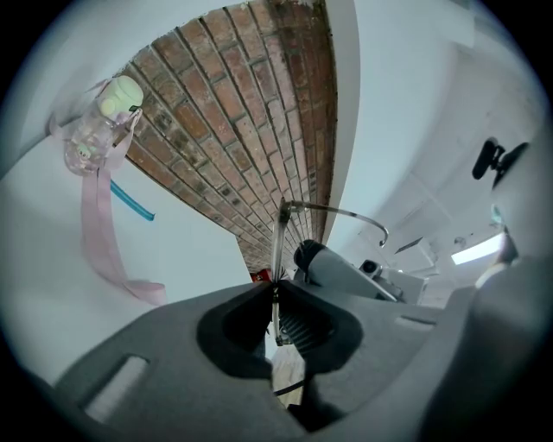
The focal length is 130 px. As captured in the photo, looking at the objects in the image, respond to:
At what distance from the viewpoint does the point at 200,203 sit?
484 millimetres

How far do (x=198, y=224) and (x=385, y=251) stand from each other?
3.636 metres

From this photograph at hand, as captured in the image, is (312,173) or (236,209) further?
(312,173)

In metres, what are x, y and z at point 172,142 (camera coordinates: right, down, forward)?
(-0.296, -0.219, 0.280)

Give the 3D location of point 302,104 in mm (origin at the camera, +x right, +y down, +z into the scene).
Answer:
(95, -418, 383)

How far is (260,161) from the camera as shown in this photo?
0.490 meters

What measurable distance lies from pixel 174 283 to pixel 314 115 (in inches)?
28.20

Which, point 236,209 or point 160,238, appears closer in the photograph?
point 160,238

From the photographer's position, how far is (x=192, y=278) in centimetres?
29.8

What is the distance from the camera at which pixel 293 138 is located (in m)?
0.484

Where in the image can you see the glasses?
(278,243)

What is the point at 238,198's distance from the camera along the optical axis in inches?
22.77

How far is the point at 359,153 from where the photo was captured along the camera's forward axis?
0.520 meters

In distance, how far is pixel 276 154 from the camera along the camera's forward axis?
503 millimetres

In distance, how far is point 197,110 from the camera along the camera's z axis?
0.848ft

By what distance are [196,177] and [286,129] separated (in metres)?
0.372

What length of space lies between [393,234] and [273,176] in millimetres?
3128

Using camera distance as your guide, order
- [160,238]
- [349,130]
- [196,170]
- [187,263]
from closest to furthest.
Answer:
[160,238] < [187,263] < [196,170] < [349,130]
